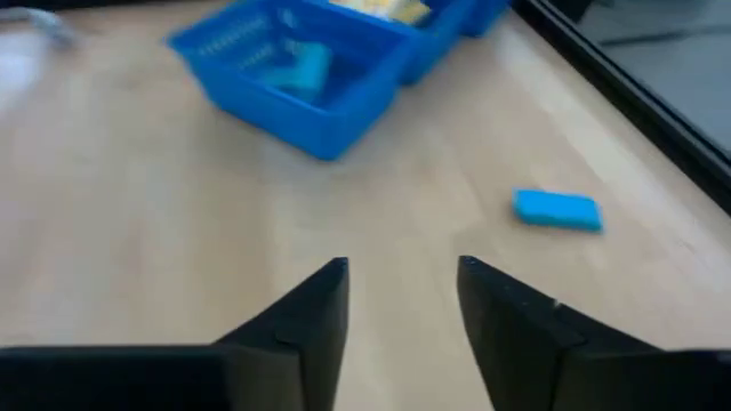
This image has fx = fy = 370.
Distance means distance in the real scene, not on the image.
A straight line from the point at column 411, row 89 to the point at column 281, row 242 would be 18.6 centimeters long.
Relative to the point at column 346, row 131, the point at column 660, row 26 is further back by 186.5 centimeters.
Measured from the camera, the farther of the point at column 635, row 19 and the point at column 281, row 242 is the point at column 635, row 19.
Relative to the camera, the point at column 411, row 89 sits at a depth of 32.8 centimeters.
